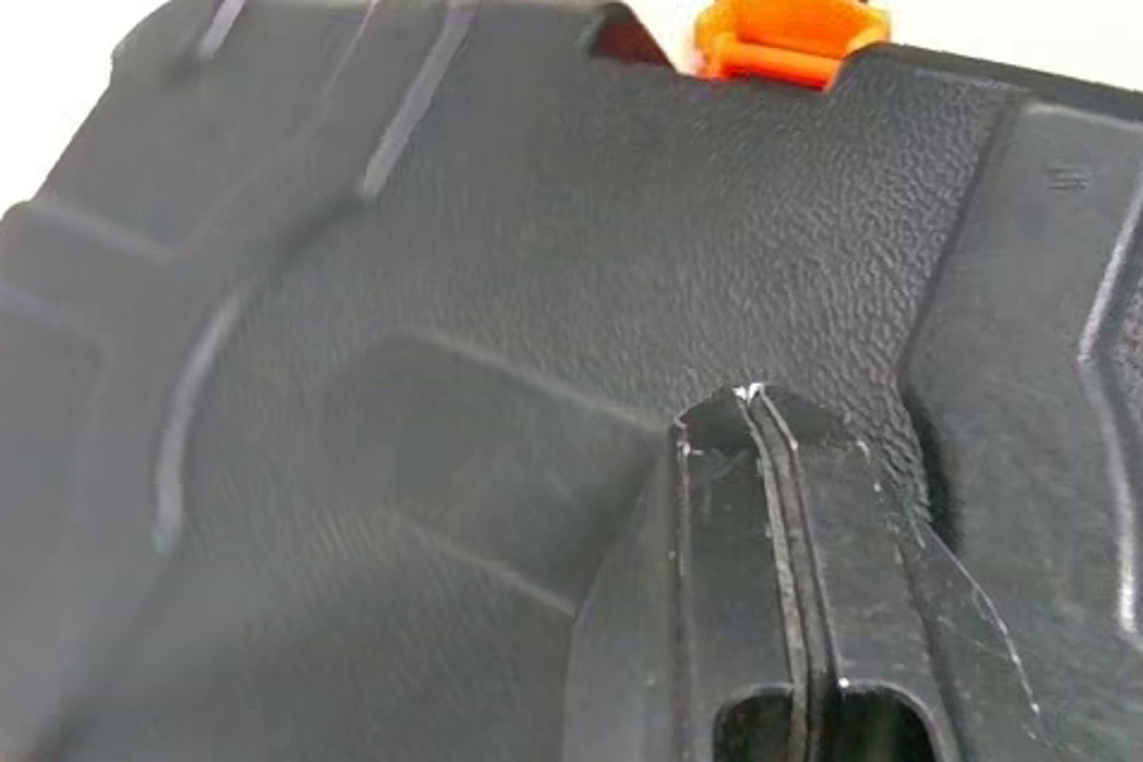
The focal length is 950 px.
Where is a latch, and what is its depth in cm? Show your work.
Position in the image: (789, 32)
Opposite edges: (694, 26), (873, 43)
Span in pixels = √((873 - 694)² + (43 - 26)²) = 180 px
Real span ≈ 2.6 cm
Depth = focal length · real span / span in pixels = 950 · 2.6 / 180 = 13.7 cm
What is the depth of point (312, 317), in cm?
14.8
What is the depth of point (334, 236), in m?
0.152
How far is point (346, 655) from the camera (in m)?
0.121
